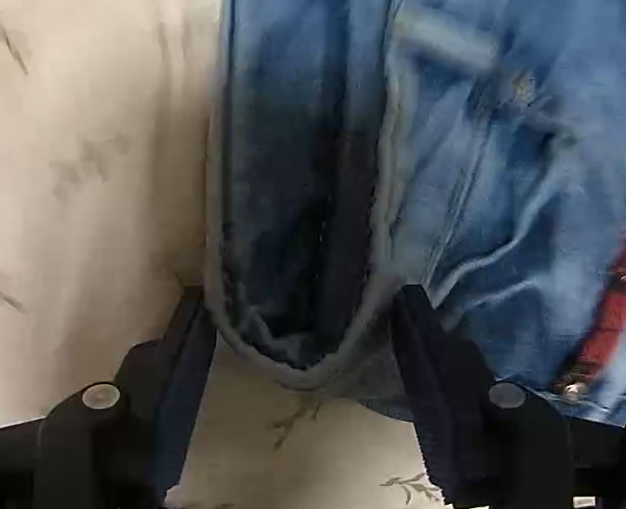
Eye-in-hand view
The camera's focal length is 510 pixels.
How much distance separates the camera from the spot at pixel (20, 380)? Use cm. It's 13.9 cm away.
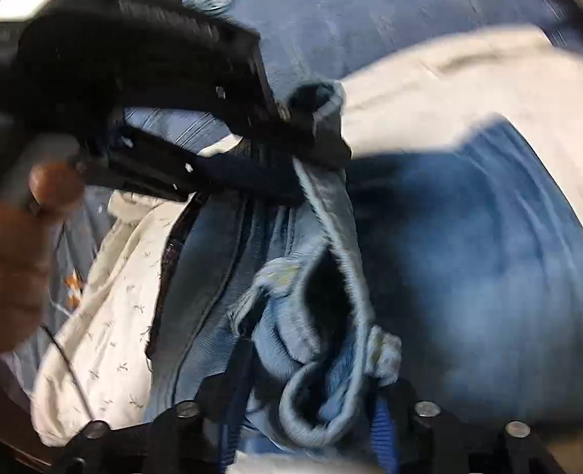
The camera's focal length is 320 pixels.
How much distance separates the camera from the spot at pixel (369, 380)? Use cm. It's 9.7 cm away.
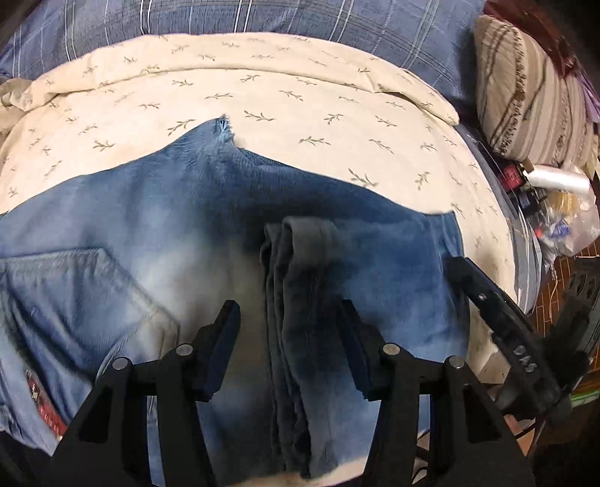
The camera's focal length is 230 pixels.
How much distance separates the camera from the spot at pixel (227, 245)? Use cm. It's 13.2 cm away.
